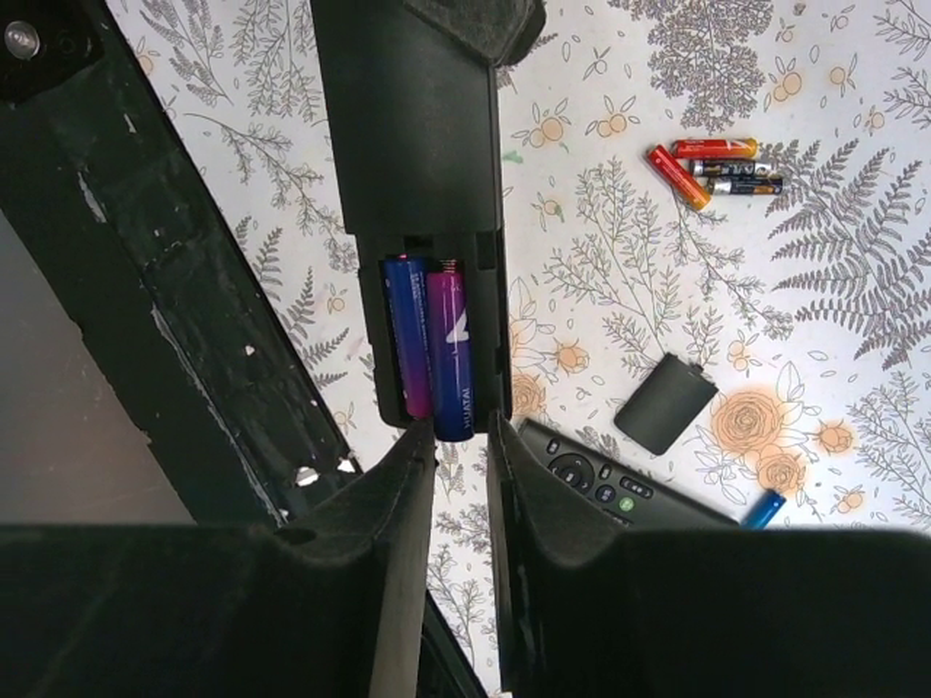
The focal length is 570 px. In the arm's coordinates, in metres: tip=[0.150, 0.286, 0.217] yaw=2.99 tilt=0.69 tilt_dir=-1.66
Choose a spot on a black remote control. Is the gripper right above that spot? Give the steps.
Black remote control: pixel (419, 175)
Where the gripper would land: (460, 428)
Gap right in the picture: about -0.009 m
Gap up in the picture: about 0.062 m
Picture right, in the arm's axes = (cos(yaw), sin(yaw)) = (cos(2.99), sin(2.99)) = (-0.989, 0.151)
Picture up, in the arm's axes = (-sin(yaw), cos(yaw)) = (-0.151, -0.989)
Move = gap right * picture right + gap up * picture up = -0.009 * (-0.989, 0.151) + 0.062 * (-0.151, -0.989) = (0.000, -0.063) m
Target = tip + move = (0.150, 0.286) + (0.000, -0.063) = (0.150, 0.223) m
Length of the move = sqrt(0.000^2 + (-0.063)^2) = 0.063 m
Lined up (within 0.02 m)? 0.063 >= 0.02, so no
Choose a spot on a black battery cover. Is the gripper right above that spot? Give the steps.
Black battery cover: pixel (666, 403)
Where the gripper would land: (460, 428)
Gap right in the picture: about 0.112 m
Gap up in the picture: about -0.046 m, after correcting for the viewing angle (in raw pixels, the point is above the landing spot)
Picture right, in the arm's axes = (cos(yaw), sin(yaw)) = (cos(2.99), sin(2.99)) = (-0.989, 0.151)
Picture up, in the arm's axes = (-sin(yaw), cos(yaw)) = (-0.151, -0.989)
Move = gap right * picture right + gap up * picture up = 0.112 * (-0.989, 0.151) + (-0.046) * (-0.151, -0.989) = (-0.104, 0.062) m
Target = tip + move = (0.150, 0.286) + (-0.104, 0.062) = (0.046, 0.348) m
Length of the move = sqrt((-0.104)^2 + 0.062^2) = 0.121 m
Lined up (within 0.02 m)? 0.121 >= 0.02, so no
